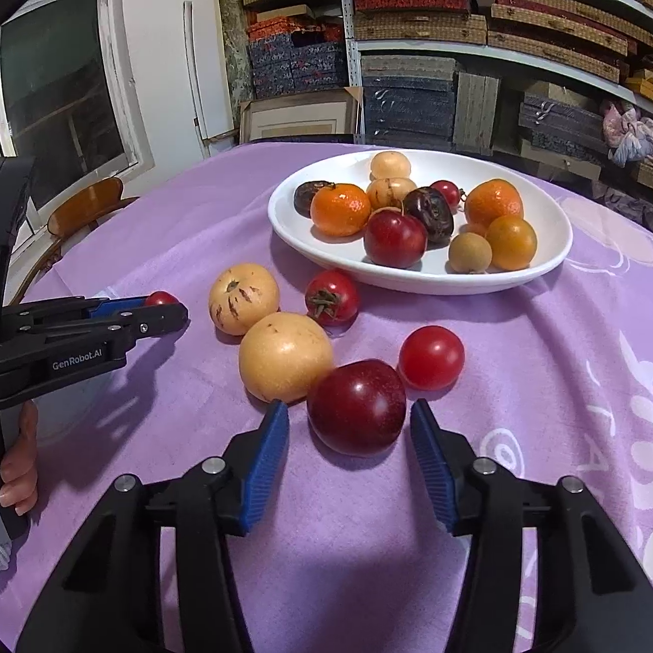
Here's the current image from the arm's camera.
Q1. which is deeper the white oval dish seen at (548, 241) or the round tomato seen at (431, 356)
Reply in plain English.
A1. Comparing how far the white oval dish seen at (548, 241) and the round tomato seen at (431, 356) are from the camera, the farther is the white oval dish.

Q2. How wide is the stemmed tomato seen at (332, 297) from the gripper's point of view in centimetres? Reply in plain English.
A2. For the stemmed tomato seen at (332, 297), the width is 3.0 cm.

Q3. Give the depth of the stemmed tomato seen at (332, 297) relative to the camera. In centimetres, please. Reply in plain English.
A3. The camera depth at the stemmed tomato seen at (332, 297) is 16.1 cm.

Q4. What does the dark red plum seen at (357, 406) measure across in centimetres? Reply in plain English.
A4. Side to side, the width of the dark red plum seen at (357, 406) is about 4.0 cm.

